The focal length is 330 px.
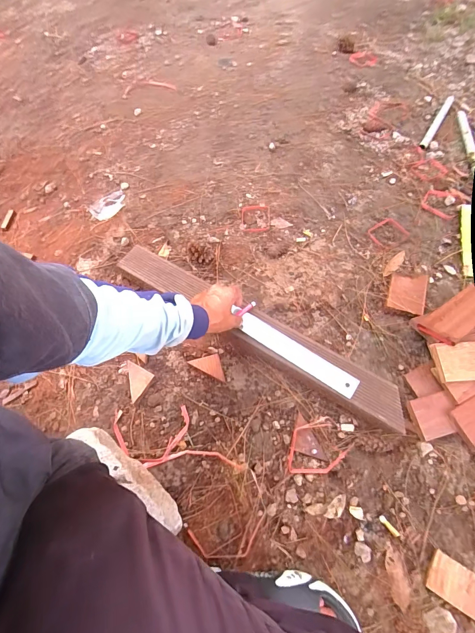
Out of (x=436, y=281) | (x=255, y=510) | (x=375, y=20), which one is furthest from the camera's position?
(x=375, y=20)

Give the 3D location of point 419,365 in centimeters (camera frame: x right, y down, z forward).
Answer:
(32.4, 8.8, 58.5)

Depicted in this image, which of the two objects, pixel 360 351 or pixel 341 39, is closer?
pixel 360 351

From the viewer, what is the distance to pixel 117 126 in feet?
3.335

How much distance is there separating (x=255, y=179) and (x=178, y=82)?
1.856 ft

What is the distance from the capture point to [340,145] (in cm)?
92.2

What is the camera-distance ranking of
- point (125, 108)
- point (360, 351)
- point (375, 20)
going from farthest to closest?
point (375, 20), point (125, 108), point (360, 351)

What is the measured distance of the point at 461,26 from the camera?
1.177 metres

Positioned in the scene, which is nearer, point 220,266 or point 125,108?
point 220,266

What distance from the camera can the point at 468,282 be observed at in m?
0.669

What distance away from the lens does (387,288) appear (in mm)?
672

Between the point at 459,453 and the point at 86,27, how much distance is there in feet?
6.464

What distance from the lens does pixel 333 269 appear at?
0.707 m

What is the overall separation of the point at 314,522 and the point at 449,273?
55.3 centimetres

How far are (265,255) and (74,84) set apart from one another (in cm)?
103.8

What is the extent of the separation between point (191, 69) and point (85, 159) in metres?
0.548

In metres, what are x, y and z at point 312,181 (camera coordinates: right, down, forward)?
(0.192, -0.349, 0.845)

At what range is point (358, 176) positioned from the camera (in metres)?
0.842

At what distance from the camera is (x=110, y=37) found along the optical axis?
4.376 feet

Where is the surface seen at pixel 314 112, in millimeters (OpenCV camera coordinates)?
(231, -613, 987)

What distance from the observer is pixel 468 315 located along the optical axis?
0.588 metres

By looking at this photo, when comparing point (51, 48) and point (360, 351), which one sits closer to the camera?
point (360, 351)

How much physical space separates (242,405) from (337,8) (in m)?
1.618
